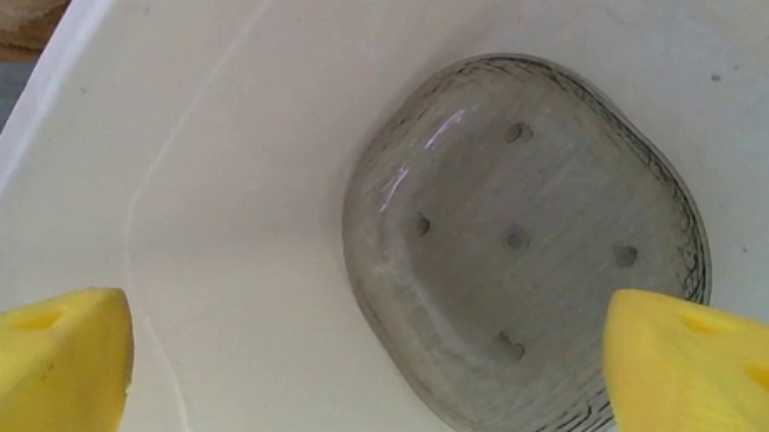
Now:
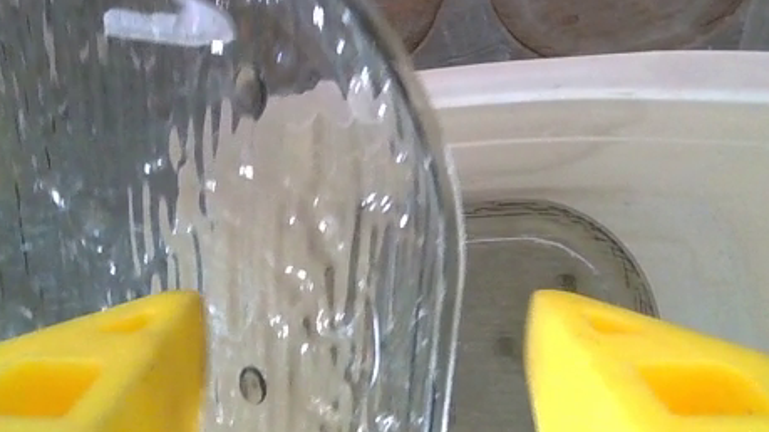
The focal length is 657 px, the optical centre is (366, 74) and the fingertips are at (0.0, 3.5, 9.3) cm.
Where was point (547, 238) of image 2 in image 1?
[462, 109]
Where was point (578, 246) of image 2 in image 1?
[497, 92]
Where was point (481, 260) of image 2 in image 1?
[441, 180]
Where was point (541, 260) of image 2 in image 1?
[485, 131]
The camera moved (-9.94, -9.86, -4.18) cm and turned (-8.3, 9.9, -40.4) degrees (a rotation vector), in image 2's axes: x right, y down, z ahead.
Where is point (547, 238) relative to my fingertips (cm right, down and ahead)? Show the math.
In image 1: (462, 109)
Lens distortion: small
Corrected for the turn = (462, 109) rotated by (8.3, -9.9, 40.4) degrees = (344, 36)
Disparity in x = 344 − 547 = -203 px
Pixels from centre = 344 − 366 = -22 px
Depth = (focal length × move right − pixels from centre × move ahead) ÷ disparity = (657 × (-9.94) − (-22) × (-4.18)) ÷ (-203) = (-6530.58 − 91.96) ÷ (-203) = -6622.54 ÷ (-203) = 32.6 cm
Right of the camera = (x − centre x) × depth ÷ focal length = (547 − 366) × 32.6 ÷ 657 = 9.0 cm
Down from the camera = (y − centre y) × depth ÷ focal length = (238 − 74) × 32.6 ÷ 657 = 8.1 cm
From the fingertips = (right, down, depth) − fingertips = (9.0, 8.1, 32.6) − (0.0, 3.5, 9.3) = (9.0, 4.6, 23.3) cm
Would closing now pinch that exact spot? no
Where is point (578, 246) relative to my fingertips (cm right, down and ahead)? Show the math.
In image 1: (497, 92)
Lens distortion: small
Corrected for the turn = (497, 92) rotated by (8.3, -9.9, 40.4) degrees = (381, 46)
Disparity in y = 46 − 246 = -200 px
Pixels from centre = 46 − 74 = -28 px
Depth = (focal length × move down − pixels from centre × move ahead) ÷ disparity = (657 × (-9.86) − (-28) × (-4.18)) ÷ (-200) = (-6478.02 − 117.04) ÷ (-200) = -6595.06 ÷ (-200) = 33.0 cm
Right of the camera = (x − centre x) × depth ÷ focal length = (578 − 366) × 33.0 ÷ 657 = 10.6 cm
Down from the camera = (y − centre y) × depth ÷ focal length = (246 − 74) × 33.0 ÷ 657 = 8.6 cm
From the fingertips = (right, down, depth) − fingertips = (10.6, 8.6, 33.0) − (0.0, 3.5, 9.3) = (10.6, 5.1, 23.7) cm
Would closing now pinch that exact spot? no
